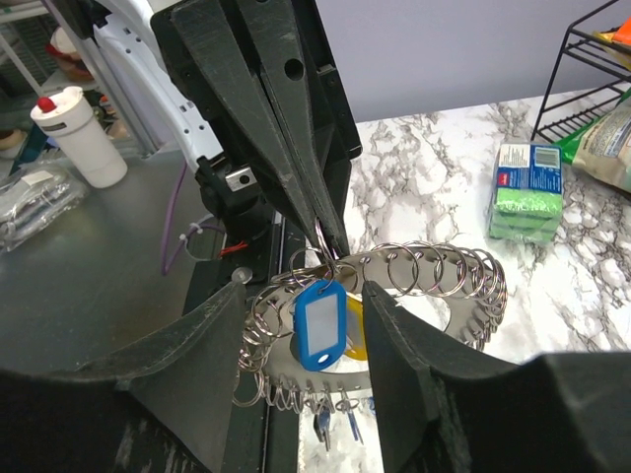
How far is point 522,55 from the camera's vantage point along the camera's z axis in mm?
666

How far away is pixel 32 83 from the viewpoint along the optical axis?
2168 millimetres

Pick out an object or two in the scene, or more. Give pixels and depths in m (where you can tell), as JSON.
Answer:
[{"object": "blue key", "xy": [320, 325], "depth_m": 0.148}, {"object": "keyring", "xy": [434, 271]}]

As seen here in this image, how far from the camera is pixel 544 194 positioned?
0.46 meters

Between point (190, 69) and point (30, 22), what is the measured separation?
2721 millimetres

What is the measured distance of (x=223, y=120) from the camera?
0.637 ft

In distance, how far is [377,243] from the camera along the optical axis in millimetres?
535

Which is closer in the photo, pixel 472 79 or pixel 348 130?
pixel 348 130

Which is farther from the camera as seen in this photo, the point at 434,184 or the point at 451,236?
the point at 434,184

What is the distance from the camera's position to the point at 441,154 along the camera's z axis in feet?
2.08

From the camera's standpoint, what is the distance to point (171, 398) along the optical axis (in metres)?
0.07

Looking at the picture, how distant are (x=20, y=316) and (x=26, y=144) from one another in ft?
6.72

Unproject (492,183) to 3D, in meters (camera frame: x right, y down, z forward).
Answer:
(0.236, -0.074, 0.523)

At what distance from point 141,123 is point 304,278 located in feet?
2.40

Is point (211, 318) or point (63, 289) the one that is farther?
point (63, 289)

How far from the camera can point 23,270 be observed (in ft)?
2.05

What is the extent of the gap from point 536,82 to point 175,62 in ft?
2.40

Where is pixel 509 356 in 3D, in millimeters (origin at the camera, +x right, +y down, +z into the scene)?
(201, 124, 404)
